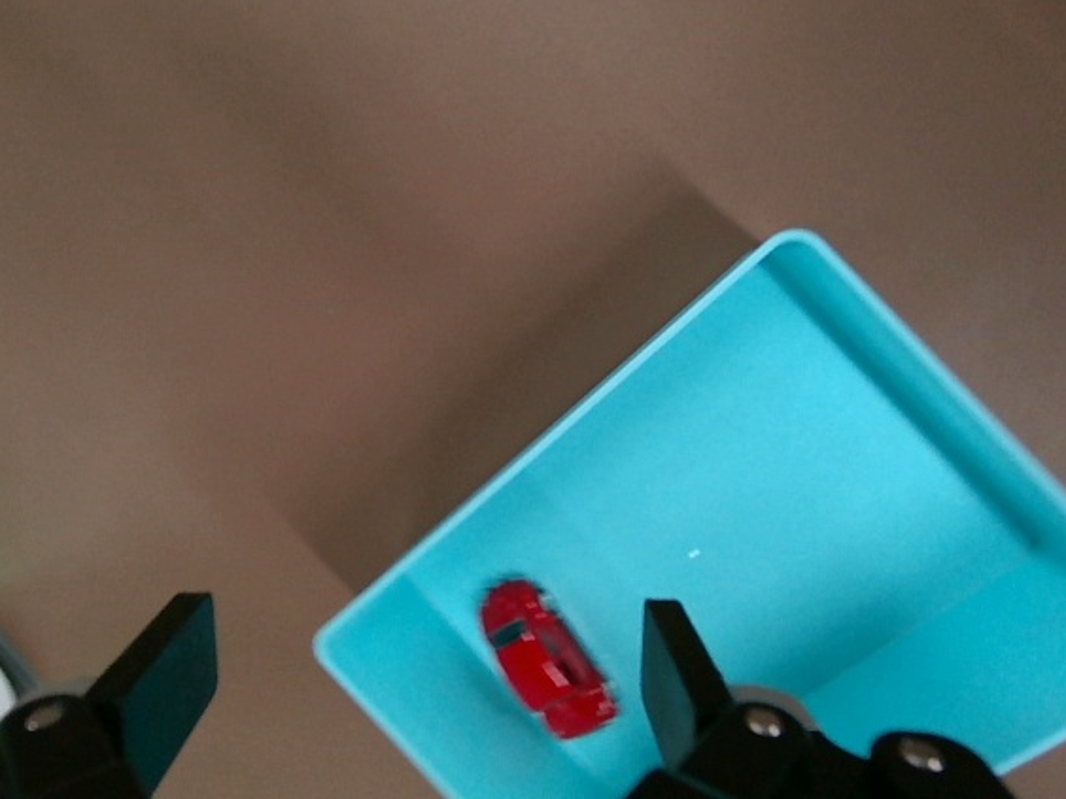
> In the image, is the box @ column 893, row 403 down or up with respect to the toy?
Up
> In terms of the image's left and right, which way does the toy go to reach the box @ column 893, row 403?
Right
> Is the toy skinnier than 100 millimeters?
Yes
